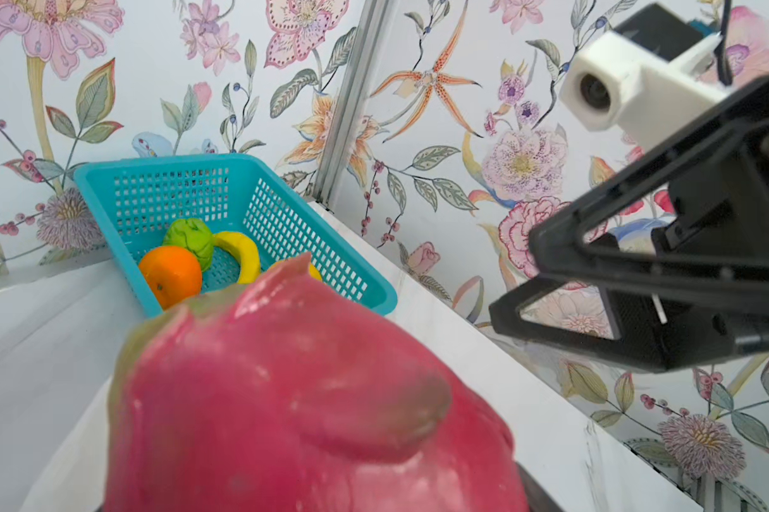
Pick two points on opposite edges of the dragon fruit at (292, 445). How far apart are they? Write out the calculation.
Physical span ≈ 7.0 cm
Endpoints: (110, 445), (512, 445)
Span in the image = 512 − 110 = 402 px
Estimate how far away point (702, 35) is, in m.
0.185
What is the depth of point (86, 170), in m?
0.518
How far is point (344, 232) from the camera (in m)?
0.783
